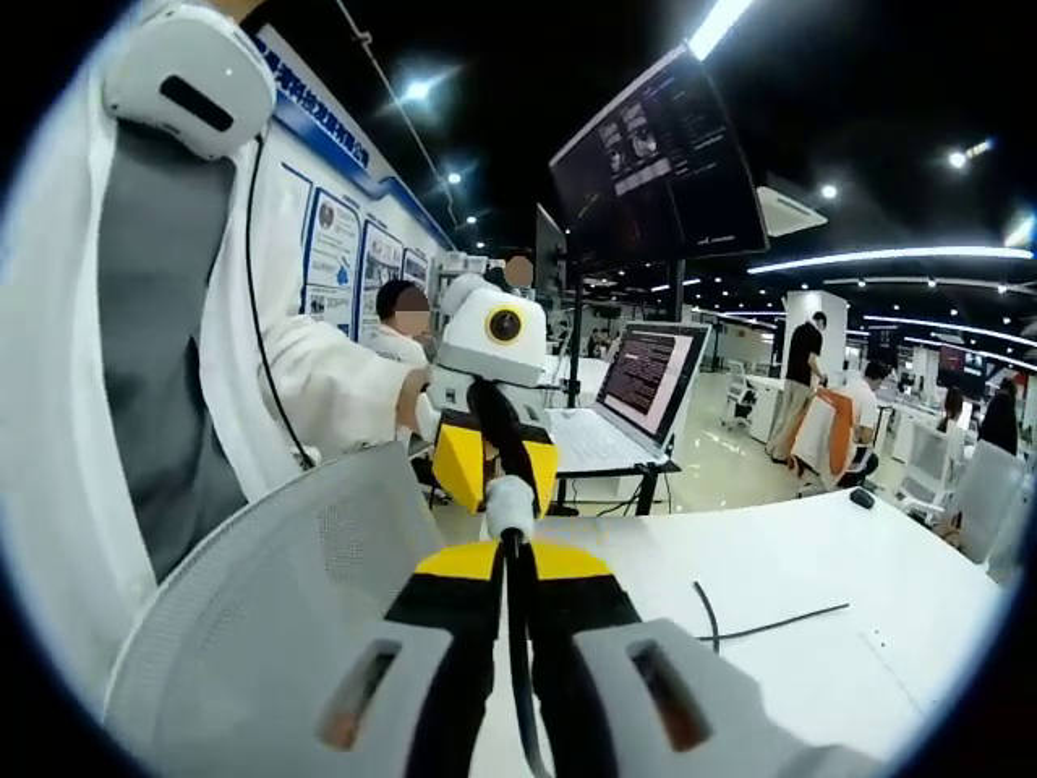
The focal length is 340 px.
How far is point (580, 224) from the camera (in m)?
0.752
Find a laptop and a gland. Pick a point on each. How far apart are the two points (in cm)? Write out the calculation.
Laptop: pixel (642, 381), depth ≈ 66.3 cm
Gland: pixel (507, 506), depth ≈ 12.6 cm
Gap across the image ≈ 26.5 cm
Depth gap = 66.3 - 12.6 = 53.7 cm
Distance = sqrt(gap across the image^2 + depth gap^2) = sqrt(26.5^2 + 53.7^2) = 59.9 cm
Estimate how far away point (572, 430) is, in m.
0.692
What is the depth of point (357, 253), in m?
2.290
